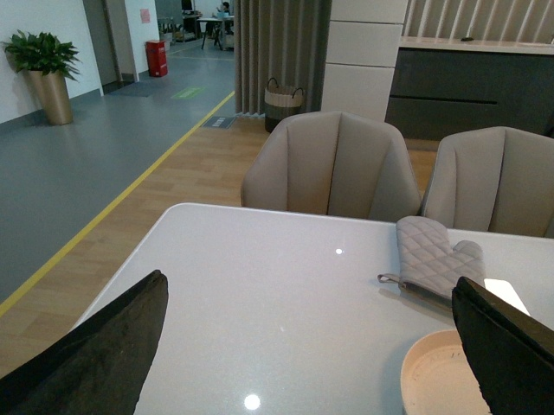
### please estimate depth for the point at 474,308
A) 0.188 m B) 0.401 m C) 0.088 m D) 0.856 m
C

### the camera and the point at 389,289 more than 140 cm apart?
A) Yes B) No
B

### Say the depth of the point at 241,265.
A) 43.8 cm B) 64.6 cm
B

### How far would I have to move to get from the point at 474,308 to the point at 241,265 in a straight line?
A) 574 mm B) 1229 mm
A

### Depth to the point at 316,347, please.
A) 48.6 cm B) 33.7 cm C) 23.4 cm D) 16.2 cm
A

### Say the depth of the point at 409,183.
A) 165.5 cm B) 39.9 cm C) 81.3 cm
C

